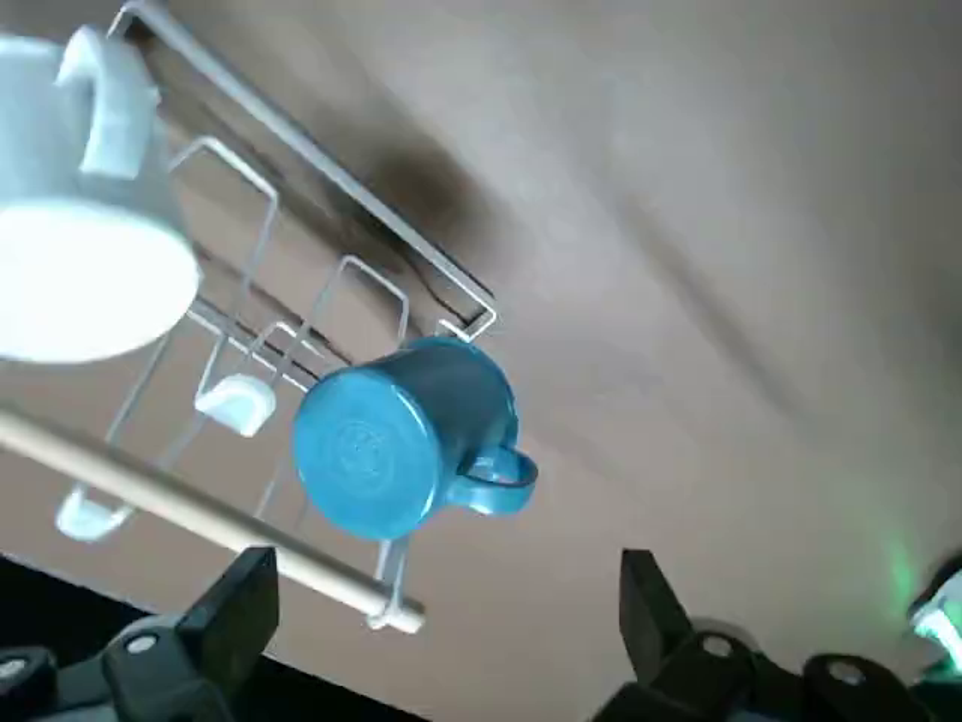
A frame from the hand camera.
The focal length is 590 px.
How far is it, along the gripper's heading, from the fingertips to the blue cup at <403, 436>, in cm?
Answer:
Around 4.6 centimeters to go.
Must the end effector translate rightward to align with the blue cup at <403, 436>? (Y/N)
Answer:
N
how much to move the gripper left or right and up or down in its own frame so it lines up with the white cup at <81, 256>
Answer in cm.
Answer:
Shift 9.8 centimeters to the left and 8.0 centimeters up.
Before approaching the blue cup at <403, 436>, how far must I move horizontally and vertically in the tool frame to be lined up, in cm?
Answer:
Aligning the claw with the blue cup at <403, 436> in the tool frame takes 2.0 centimeters to the left and 2.2 centimeters up.
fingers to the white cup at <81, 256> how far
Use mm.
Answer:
127 millimeters from the fingertips.
